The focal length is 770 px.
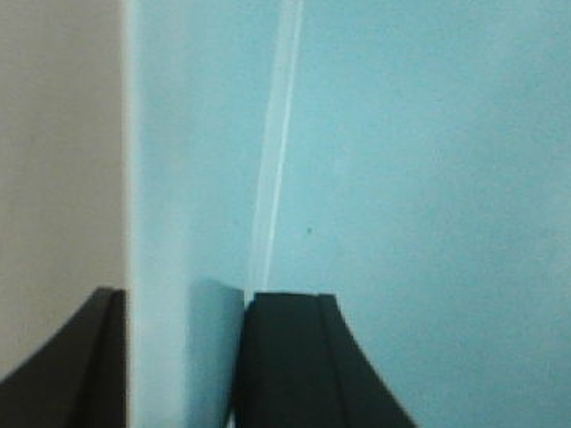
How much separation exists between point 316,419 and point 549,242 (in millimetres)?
141

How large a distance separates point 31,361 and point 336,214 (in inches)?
5.08

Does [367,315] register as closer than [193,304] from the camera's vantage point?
No

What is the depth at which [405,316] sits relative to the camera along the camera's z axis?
215 millimetres

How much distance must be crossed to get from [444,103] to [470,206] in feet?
0.093

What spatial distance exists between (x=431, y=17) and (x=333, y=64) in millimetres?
27

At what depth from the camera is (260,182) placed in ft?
0.654

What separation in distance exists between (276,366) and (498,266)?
132 millimetres

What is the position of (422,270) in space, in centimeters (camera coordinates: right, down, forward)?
(3.7, 1.5, 21.5)

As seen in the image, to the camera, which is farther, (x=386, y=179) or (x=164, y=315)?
(x=386, y=179)

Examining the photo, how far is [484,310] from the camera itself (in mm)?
217

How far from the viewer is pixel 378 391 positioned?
0.313 feet

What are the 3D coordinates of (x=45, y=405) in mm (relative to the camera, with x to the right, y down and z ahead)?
(-25, 20, 80)

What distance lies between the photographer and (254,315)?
4.36 inches

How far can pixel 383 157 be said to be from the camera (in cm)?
21.1

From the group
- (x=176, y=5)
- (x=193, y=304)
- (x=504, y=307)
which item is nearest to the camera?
(x=193, y=304)

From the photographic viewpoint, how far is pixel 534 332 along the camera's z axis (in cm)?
21.9

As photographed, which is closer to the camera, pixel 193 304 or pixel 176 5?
pixel 193 304

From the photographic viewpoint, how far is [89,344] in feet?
0.313

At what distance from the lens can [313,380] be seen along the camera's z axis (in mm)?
95

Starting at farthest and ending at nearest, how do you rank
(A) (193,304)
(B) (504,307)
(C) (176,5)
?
(B) (504,307) > (C) (176,5) > (A) (193,304)

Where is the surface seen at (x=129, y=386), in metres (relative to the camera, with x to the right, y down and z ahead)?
(-0.019, 0.021, 0.092)

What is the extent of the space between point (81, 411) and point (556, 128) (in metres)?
0.158
